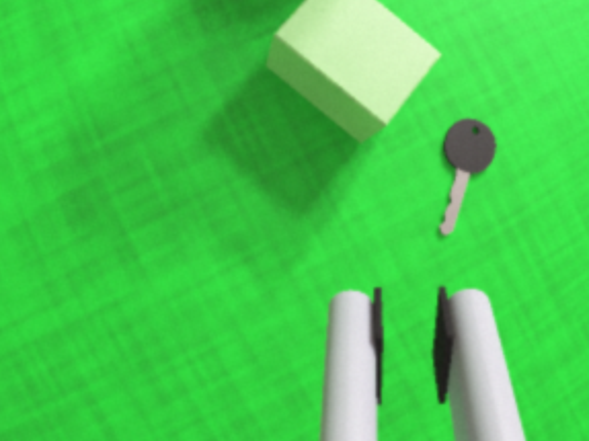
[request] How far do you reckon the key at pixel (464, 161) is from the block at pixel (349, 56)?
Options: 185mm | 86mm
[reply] 86mm
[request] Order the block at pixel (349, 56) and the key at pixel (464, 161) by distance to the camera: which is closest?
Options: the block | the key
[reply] the block
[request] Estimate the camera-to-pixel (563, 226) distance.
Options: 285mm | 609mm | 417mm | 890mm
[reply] 285mm
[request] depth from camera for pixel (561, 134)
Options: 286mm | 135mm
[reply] 286mm
